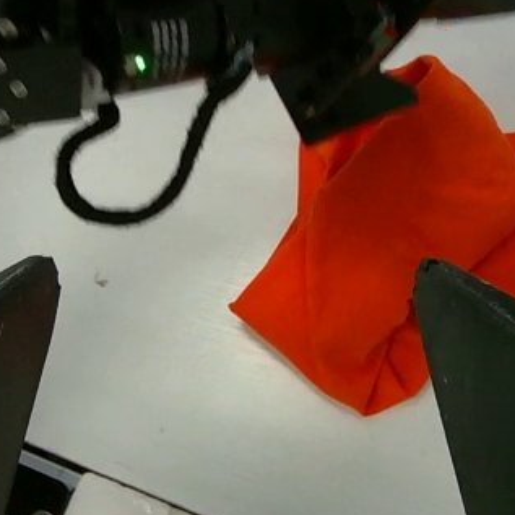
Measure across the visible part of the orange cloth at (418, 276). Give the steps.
Real size ≈ 21.6 cm
Endpoints: (340, 400), (508, 135)
Size in pixels = √((508 - 340)² + (400 - 135)²) = 314 px
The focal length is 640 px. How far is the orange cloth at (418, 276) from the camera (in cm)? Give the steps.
Distance = focal length × real size / size in pixels = 640 × 21.6 / 314 = 44.0 cm
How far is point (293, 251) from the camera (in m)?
0.47
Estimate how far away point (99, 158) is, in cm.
64.2
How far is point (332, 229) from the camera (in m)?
0.46
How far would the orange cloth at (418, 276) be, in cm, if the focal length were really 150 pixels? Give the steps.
Distance = focal length × real size / size in pixels = 150 × 21.6 / 314 = 10.3 cm
